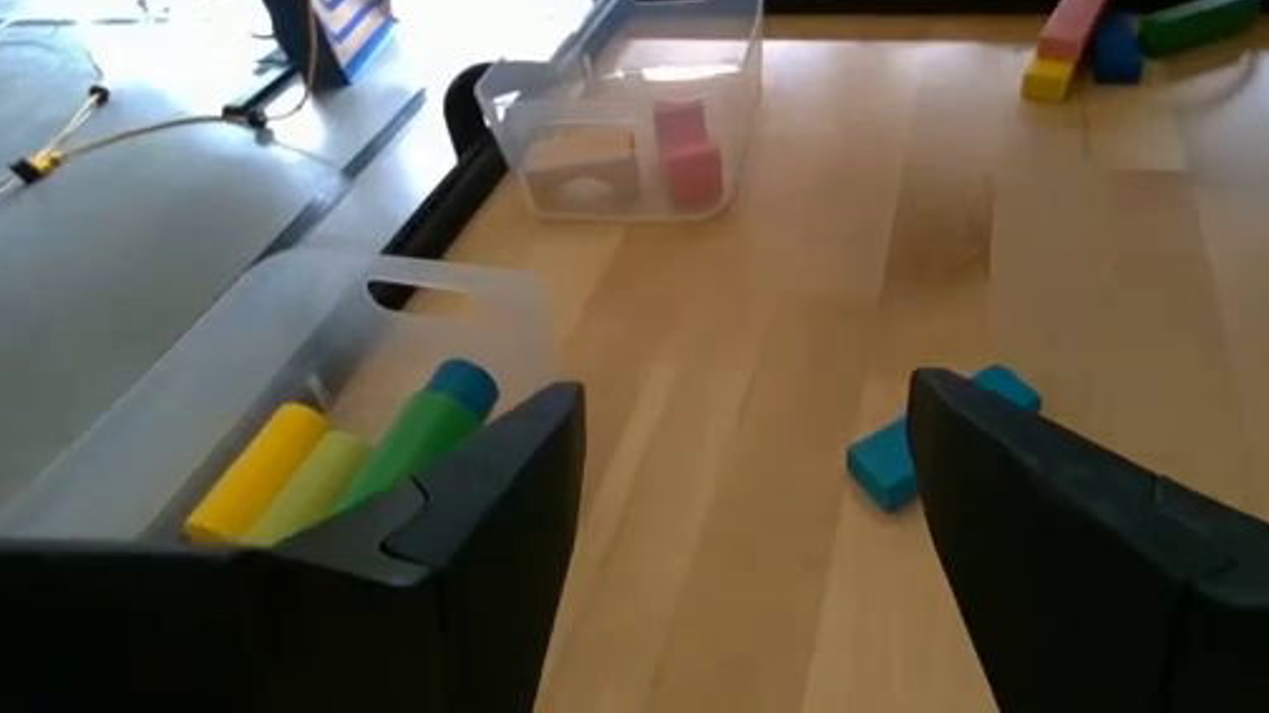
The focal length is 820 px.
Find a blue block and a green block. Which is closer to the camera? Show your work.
Blue block: at (877, 457), depth: about 30.4 cm
Green block: at (1214, 18), depth: about 50.0 cm
Compare the depths: 30.4 < 50.0
Closer to the camera: blue block
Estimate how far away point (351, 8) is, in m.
2.757
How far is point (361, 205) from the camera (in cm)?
213.7
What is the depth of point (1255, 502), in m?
0.281
